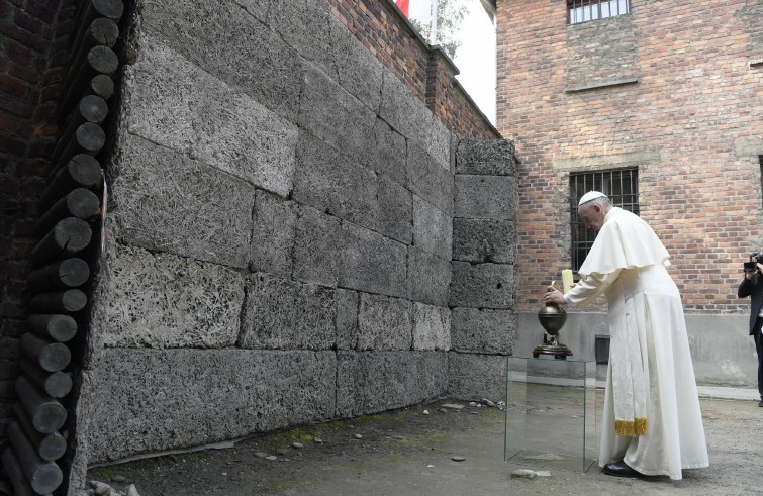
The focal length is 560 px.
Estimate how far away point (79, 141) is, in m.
2.02
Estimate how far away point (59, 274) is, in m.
1.97
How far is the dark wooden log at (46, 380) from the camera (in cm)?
192.5
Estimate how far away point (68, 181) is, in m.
2.00
